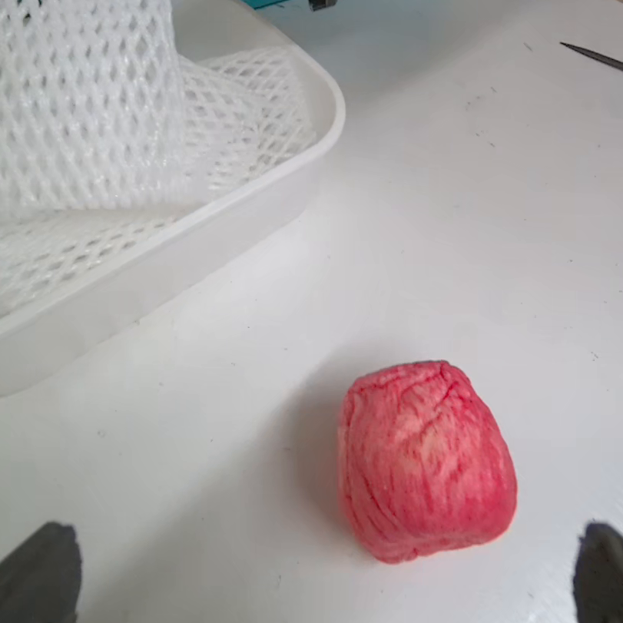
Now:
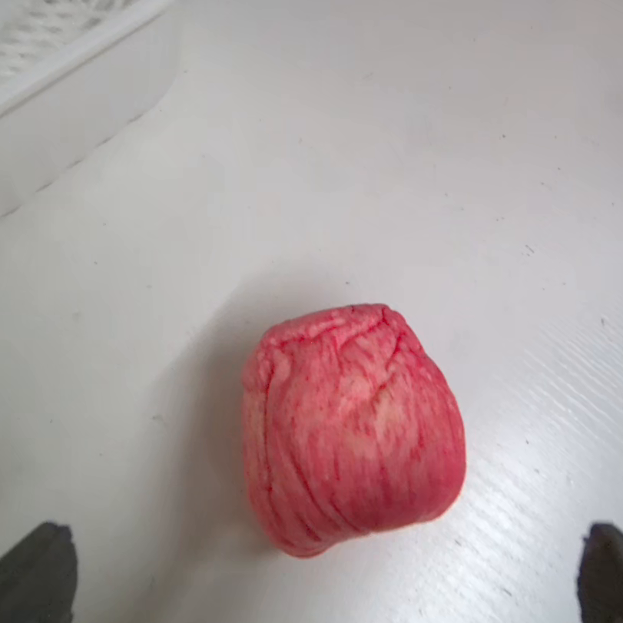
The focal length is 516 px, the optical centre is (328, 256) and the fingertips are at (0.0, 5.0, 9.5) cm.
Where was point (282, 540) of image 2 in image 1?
[365, 542]
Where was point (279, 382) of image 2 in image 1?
[356, 418]
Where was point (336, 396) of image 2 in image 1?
[394, 428]
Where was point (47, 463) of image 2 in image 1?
[203, 471]
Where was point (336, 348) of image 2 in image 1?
[397, 393]
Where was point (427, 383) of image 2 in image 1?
[470, 422]
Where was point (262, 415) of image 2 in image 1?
[345, 442]
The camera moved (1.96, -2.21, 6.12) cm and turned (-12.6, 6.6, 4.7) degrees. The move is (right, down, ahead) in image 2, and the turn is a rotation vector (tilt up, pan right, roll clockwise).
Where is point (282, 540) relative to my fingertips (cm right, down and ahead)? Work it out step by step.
In image 1: (365, 542)
Lens distortion: small
With the camera's turn undone = (365, 542) rotated by (12.6, -6.6, -4.7) degrees = (321, 406)
Disparity in y = 406 - 540 = -134 px
Pixels from centre = 406 - 256 = 150 px
Depth = (focal length * move down - pixels from centre * move ahead) / disparity = (516 * (-2.21) - 150 * 6.12) / (-134) = (-1140.36 - 918) / (-134) = -2058.36 / (-134) = 15.4 cm
Right of the camera ≈ -1.4 cm
Down from the camera ≈ 8.0 cm
From the fingertips = (right, down, depth) - fingertips = (-1.4, 8.0, 15.4) - (0.0, 5.0, 9.5) = (-1.4, 3.0, 5.9) cm
Between the fingers? no
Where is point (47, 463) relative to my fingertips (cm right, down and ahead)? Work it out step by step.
In image 1: (203, 471)
Lens distortion: small
With the camera's turn undone = (203, 471) rotated by (12.6, -6.6, -4.7) degrees = (162, 363)
Disparity in x = 162 - 47 = 115 px
Pixels from centre = 162 - 328 = -166 px
Depth = (focal length * move right - pixels from centre * move ahead) / disparity = (516 * 1.96 - (-166) * 6.12) / 115 = (1011.36 - (-1015.92)) / 115 = 2027.28 / 115 = 17.6 cm
Right of the camera ≈ -9.6 cm
Down from the camera ≈ 6.7 cm
From the fingertips = (right, down, depth) - fingertips = (-9.6, 6.7, 17.6) - (0.0, 5.0, 9.5) = (-9.6, 1.7, 8.1) cm
Between the fingers? no
